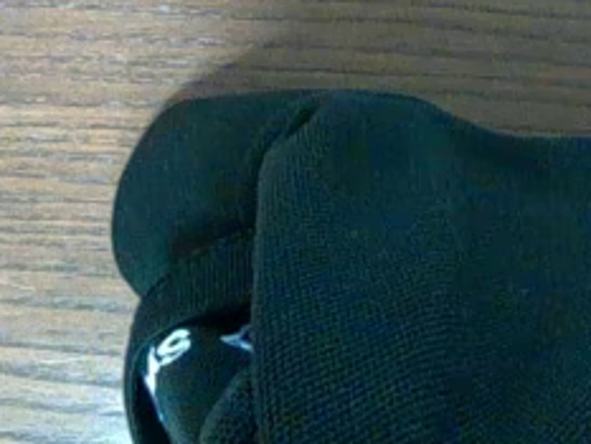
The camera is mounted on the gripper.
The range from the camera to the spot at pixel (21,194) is 23.8 cm.
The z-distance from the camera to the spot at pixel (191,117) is 22.7 cm.
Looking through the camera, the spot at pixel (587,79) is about 23.0 cm away.
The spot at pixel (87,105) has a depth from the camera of 23.7 cm.
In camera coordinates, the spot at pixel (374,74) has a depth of 23.3 cm.
